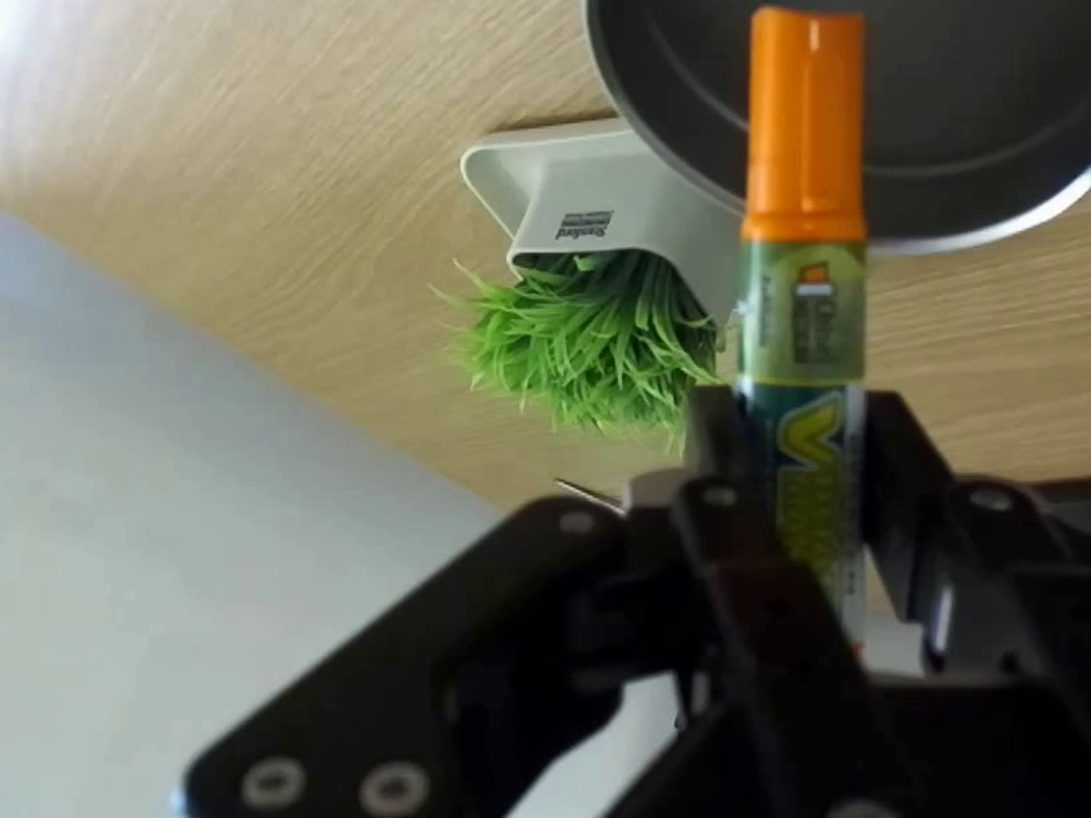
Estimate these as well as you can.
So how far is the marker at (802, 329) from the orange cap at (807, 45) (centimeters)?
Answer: 4.3 cm
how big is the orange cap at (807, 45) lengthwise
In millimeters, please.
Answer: 35 mm
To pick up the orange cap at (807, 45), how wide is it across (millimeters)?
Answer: 17 mm
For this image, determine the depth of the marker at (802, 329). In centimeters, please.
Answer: 14.8 cm
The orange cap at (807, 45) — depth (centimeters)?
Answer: 15.0 cm
